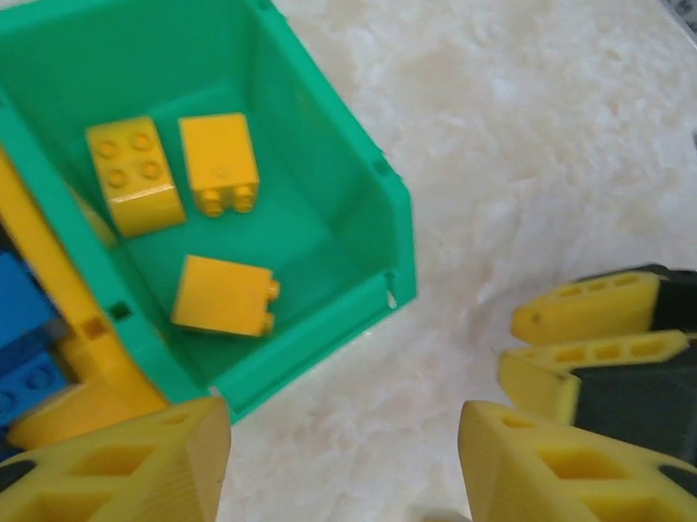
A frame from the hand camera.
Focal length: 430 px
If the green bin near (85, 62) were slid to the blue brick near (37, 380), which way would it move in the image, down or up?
Down
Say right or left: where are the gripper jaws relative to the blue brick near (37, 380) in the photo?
Right
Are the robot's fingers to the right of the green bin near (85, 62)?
Yes
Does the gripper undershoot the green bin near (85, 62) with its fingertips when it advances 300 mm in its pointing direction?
No
